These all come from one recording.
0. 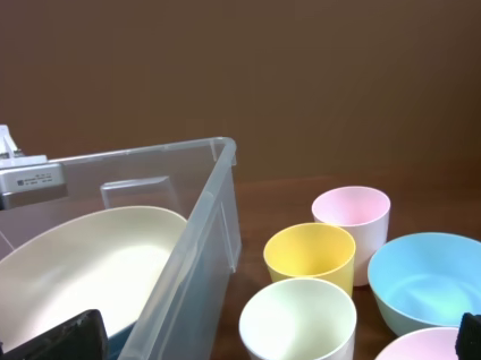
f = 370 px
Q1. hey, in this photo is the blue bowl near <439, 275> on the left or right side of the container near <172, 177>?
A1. right

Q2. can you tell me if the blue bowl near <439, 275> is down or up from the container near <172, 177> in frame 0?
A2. down

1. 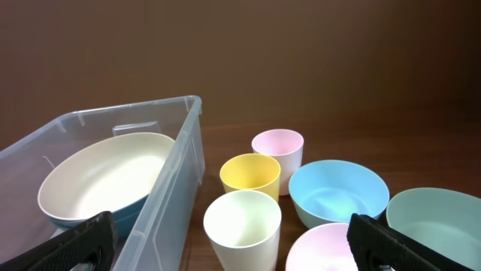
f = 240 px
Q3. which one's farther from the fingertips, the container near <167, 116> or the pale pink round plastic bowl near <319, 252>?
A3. container

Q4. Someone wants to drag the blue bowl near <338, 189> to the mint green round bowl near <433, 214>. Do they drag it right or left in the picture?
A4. right

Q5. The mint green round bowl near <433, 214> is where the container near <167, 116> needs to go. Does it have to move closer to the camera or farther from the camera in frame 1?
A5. closer

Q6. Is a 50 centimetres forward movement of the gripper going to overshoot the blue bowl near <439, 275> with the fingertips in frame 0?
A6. Yes.

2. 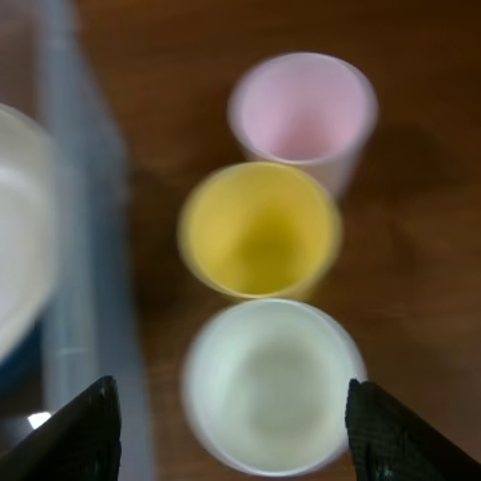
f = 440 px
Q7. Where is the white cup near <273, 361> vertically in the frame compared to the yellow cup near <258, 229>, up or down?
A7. down

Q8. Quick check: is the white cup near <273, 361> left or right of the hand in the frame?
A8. right

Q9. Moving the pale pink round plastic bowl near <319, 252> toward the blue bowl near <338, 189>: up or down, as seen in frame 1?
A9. up

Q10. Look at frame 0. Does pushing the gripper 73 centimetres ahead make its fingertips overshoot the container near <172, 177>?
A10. Yes.

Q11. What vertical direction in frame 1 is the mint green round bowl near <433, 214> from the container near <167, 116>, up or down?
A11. down

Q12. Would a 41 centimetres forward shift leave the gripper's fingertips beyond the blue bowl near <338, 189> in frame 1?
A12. Yes.

